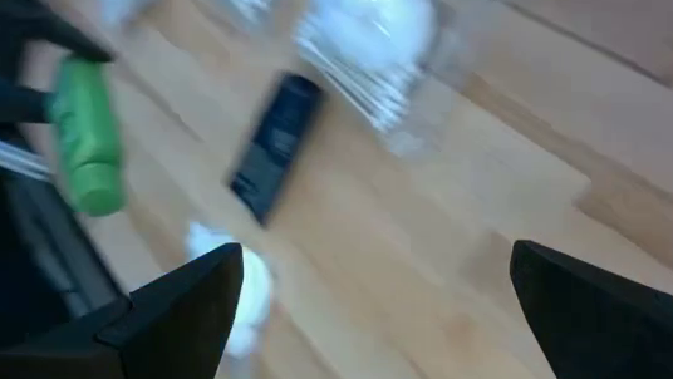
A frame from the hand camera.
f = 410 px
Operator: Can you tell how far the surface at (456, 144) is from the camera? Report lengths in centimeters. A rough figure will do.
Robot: 21cm
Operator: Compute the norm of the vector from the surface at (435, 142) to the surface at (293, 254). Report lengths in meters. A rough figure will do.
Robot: 0.12m
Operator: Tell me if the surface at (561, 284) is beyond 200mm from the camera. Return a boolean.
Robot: false
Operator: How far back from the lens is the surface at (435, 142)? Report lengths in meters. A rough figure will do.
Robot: 0.21m
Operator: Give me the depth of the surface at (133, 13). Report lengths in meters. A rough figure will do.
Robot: 0.37m
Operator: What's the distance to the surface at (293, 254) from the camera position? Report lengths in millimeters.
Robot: 272mm
